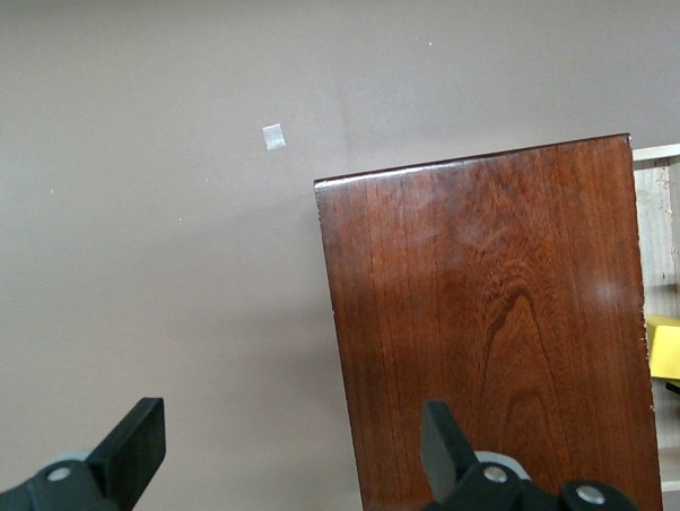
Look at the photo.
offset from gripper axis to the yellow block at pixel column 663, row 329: right: 32.1 centimeters / down: 3.5 centimeters
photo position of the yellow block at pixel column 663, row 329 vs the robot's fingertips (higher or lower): higher
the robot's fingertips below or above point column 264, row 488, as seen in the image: above
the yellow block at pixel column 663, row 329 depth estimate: 39.5 centimeters
